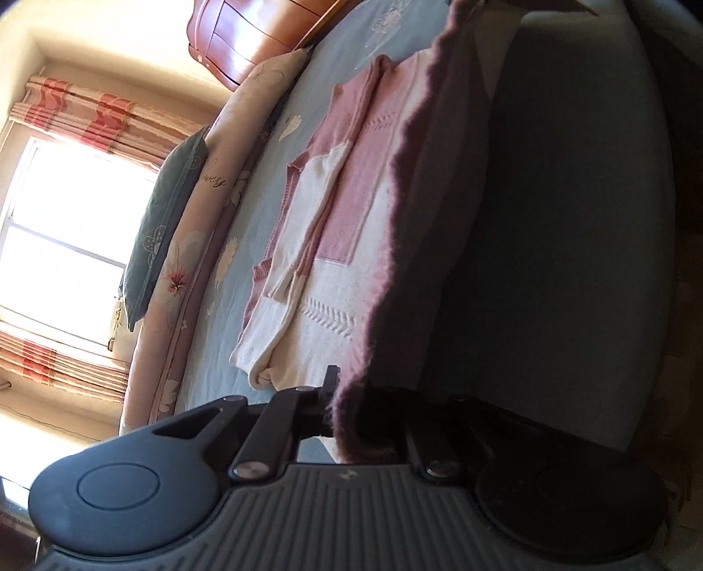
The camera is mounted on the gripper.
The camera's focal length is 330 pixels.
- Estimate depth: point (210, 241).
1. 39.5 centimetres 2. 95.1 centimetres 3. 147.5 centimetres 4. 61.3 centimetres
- 2. 95.1 centimetres
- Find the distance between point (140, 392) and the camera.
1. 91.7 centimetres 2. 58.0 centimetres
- 1. 91.7 centimetres
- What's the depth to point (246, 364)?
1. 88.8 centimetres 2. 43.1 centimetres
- 2. 43.1 centimetres
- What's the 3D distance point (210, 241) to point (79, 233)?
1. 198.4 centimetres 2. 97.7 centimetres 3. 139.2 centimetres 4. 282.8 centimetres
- 1. 198.4 centimetres
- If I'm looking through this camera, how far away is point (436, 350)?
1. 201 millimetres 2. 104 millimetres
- 1. 201 millimetres
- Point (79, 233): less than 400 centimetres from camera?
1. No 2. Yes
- 2. Yes
